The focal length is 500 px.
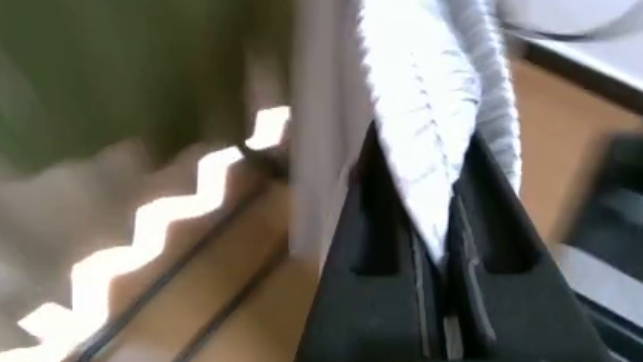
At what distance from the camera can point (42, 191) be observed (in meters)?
0.942

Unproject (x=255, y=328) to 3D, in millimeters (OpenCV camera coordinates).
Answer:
(-132, 305, 1102)

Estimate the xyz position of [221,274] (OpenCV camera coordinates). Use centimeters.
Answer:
(-21.7, 20.7, 118.4)

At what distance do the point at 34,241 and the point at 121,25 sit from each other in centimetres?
50.1

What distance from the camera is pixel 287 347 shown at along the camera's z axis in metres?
1.077

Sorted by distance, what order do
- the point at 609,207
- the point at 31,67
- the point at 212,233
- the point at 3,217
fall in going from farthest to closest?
the point at 212,233 → the point at 3,217 → the point at 31,67 → the point at 609,207

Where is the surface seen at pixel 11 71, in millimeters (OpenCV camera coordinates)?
(-406, -147, 716)

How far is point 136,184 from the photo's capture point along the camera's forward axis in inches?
42.15

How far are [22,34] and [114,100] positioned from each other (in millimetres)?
143

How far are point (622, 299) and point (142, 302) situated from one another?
95.6 cm

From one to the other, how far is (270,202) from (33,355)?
1.840 feet

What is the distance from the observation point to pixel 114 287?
1176 millimetres

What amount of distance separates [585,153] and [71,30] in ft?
3.988

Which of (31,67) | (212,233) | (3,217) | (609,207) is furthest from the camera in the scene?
(212,233)

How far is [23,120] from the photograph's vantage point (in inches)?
31.04

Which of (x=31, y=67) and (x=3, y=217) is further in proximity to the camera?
(x=3, y=217)

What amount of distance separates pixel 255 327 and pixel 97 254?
361mm

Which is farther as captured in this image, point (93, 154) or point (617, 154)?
point (93, 154)

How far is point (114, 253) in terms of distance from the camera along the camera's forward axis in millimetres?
1167

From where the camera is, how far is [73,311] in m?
1.122

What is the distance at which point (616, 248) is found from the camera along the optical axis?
1.769 ft

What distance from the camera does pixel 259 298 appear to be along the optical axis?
1137mm
